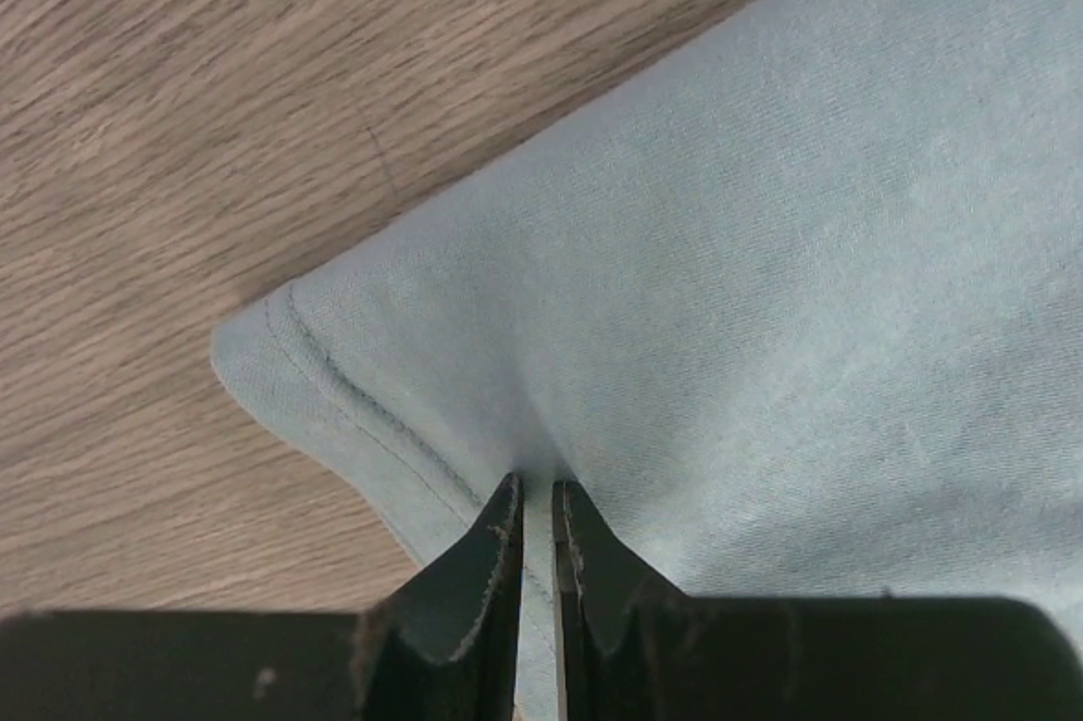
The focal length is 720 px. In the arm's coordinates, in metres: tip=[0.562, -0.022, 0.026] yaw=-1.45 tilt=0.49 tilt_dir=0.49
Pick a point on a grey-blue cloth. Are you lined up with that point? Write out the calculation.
Grey-blue cloth: pixel (803, 296)
Where the gripper would land: (544, 482)
Gap right in the image ≈ 0.046 m
Gap up in the image ≈ 0.044 m
Image right, in the arm's axes = (cos(yaw), sin(yaw)) = (cos(-1.45), sin(-1.45)) = (0.121, -0.993)
Image up, in the arm's axes = (-sin(yaw), cos(yaw)) = (0.993, 0.121)
Move = gap right × image right + gap up × image up = 0.046 × (0.121, -0.993) + 0.044 × (0.993, 0.121) = (0.049, -0.040) m
Goal = tip + move = (0.562, -0.022) + (0.049, -0.040) = (0.611, -0.062) m
Distance to move = √(0.049² + (-0.040)²) = 0.063 m
Lined up (within 0.02 m)? 0.063 ≥ 0.02, so no
